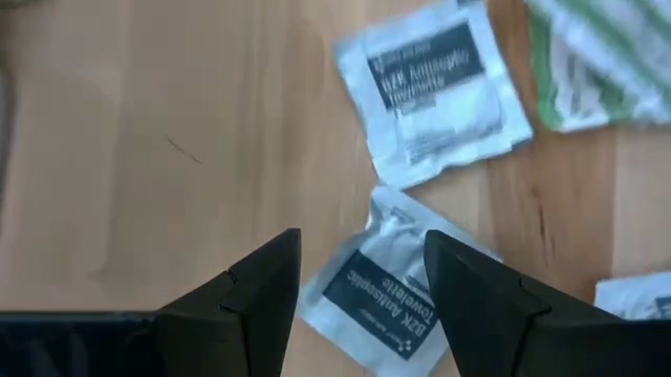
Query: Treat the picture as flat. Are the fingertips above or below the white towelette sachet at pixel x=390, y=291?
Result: Above
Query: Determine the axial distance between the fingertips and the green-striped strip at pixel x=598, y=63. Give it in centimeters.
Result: ~2.3cm
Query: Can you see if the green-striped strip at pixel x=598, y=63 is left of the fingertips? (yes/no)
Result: No
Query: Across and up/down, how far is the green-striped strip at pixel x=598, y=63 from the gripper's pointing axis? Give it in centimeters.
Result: Right by 7.6cm; up by 5.7cm
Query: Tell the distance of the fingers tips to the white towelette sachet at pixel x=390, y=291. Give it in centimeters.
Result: ~1.7cm
